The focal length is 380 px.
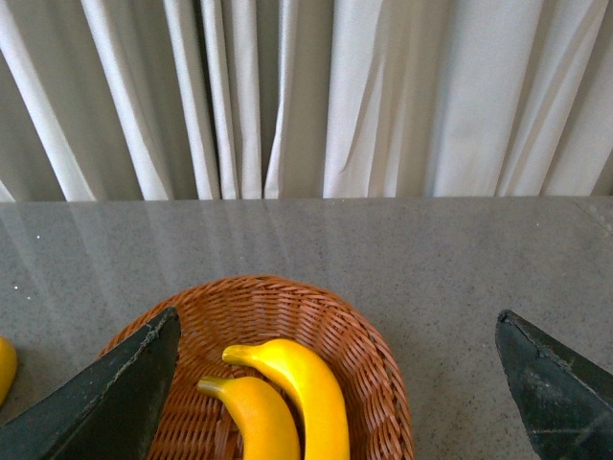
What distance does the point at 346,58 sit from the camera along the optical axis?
51.1cm

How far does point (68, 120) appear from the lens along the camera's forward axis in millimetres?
585

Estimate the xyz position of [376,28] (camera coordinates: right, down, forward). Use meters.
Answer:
(0.088, -0.258, 0.475)

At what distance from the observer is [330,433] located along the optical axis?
0.256m

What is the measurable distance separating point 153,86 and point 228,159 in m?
0.155

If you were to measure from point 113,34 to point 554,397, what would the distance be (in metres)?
0.608

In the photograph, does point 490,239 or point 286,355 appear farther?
point 490,239

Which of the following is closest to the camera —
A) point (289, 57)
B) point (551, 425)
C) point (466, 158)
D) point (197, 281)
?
point (551, 425)

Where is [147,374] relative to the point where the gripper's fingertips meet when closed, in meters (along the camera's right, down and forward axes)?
(-0.042, 0.007, -0.020)

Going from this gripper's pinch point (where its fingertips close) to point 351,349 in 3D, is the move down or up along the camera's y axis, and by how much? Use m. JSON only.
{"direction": "down", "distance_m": 0.075}

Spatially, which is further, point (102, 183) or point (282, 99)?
point (102, 183)

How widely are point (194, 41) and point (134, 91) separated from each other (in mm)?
117

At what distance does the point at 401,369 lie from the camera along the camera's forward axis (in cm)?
36.0

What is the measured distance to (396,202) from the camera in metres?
0.633

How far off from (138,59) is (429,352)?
0.546m

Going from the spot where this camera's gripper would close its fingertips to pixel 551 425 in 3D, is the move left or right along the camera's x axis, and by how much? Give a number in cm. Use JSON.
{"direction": "right", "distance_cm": 4.4}

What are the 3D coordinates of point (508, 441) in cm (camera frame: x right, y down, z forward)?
(16.1, 16.5, 30.1)

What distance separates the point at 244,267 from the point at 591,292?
0.417 meters

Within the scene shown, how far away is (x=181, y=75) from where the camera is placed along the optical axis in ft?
1.775

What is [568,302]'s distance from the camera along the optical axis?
429 mm

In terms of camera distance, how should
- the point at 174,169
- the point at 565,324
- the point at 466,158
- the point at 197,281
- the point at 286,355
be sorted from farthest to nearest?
the point at 174,169 → the point at 466,158 → the point at 197,281 → the point at 565,324 → the point at 286,355

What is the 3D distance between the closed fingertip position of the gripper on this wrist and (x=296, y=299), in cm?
26.3

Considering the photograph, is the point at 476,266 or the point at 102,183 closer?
the point at 476,266

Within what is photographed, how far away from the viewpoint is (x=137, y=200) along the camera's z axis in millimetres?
662

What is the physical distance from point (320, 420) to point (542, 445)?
0.203m

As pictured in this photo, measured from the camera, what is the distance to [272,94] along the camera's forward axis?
564mm

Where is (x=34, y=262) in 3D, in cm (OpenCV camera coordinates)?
(-36.9, 3.8, 51.4)
